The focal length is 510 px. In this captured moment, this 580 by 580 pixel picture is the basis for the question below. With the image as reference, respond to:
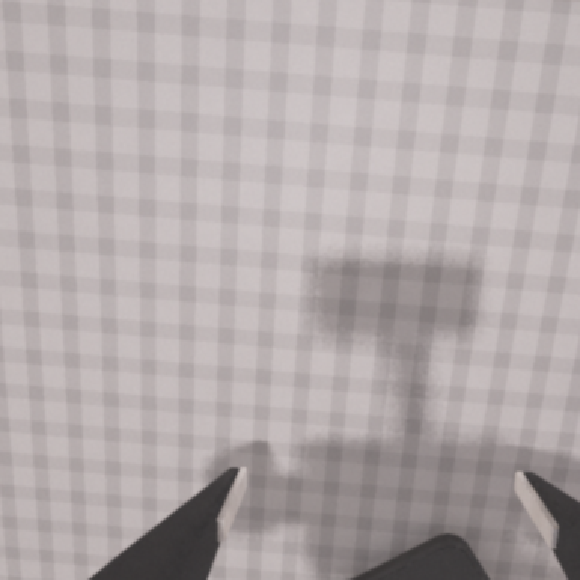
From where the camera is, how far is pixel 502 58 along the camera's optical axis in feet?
0.584

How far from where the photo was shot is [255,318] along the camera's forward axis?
7.95 inches

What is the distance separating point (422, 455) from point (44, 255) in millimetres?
170

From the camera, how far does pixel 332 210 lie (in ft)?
0.631

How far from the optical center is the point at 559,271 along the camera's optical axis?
0.185 meters

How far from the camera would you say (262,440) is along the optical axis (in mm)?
209

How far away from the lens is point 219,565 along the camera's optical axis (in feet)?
0.724

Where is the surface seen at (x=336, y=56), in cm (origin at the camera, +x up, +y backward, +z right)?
(8.1, -18.4, 1.7)

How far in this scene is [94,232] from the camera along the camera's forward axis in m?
0.204

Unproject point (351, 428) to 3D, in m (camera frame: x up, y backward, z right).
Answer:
(-0.057, -0.204, 0.025)

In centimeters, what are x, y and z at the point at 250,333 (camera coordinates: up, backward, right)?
(-1.8, -20.3, -1.5)

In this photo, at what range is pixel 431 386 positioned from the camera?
0.198 metres

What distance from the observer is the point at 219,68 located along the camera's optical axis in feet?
0.623
